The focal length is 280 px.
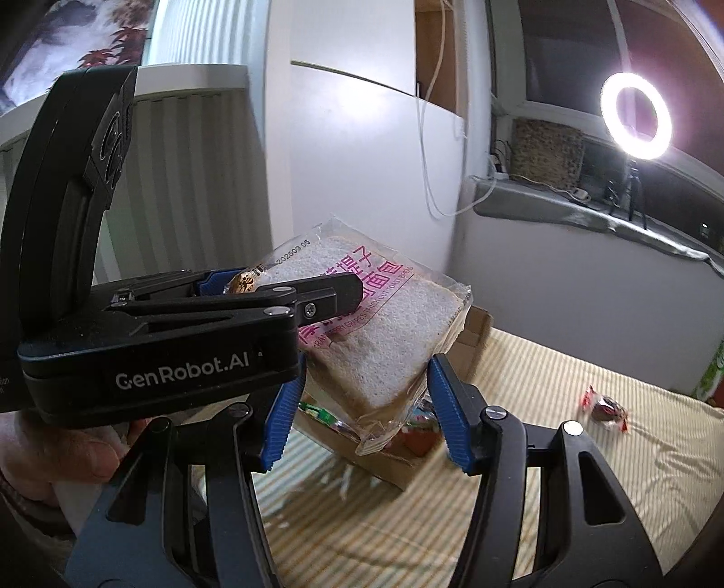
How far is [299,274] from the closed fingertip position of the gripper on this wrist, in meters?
0.055

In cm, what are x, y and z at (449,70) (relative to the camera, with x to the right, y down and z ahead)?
(24.9, -62.2, 59.8)

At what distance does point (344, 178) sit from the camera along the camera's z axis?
380 millimetres

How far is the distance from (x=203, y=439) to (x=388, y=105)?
49.6 centimetres

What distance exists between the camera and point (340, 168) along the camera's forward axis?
0.368 metres

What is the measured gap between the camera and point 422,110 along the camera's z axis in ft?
1.585

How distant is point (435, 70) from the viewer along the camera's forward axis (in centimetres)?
61.7

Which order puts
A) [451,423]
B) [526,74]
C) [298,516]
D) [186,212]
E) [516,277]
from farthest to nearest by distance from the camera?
[526,74] > [516,277] > [186,212] > [298,516] > [451,423]

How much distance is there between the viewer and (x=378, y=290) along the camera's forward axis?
0.427 ft

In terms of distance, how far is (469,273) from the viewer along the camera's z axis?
84.2 cm

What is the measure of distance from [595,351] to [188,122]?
111.0 cm

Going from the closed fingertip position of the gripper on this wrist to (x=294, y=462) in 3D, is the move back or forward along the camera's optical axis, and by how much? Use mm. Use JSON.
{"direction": "forward", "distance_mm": 94}

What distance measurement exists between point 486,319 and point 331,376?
304 mm

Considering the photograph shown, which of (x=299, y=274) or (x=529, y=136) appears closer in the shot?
(x=299, y=274)

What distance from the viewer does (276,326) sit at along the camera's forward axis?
0.211ft

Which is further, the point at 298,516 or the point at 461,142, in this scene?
the point at 461,142

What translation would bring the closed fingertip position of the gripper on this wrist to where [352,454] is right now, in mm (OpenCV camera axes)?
(-10, 106, 77)

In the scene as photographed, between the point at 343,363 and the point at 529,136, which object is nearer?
the point at 343,363

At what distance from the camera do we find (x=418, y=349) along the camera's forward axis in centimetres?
11.0

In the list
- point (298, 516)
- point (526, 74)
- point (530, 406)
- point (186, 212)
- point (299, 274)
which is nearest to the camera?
point (299, 274)

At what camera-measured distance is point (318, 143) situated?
12.59 inches

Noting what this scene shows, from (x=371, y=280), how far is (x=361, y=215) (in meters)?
0.327

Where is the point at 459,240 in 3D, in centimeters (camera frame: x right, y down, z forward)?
(30.1, -14.2, 82.3)

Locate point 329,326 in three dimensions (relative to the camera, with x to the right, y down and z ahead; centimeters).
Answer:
(-1.4, 1.7, 11.9)

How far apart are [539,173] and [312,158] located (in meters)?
1.250

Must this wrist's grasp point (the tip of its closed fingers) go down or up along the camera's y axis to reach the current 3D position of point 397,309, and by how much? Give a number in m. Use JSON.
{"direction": "up", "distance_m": 0.026}

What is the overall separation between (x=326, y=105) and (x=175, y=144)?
0.682 ft
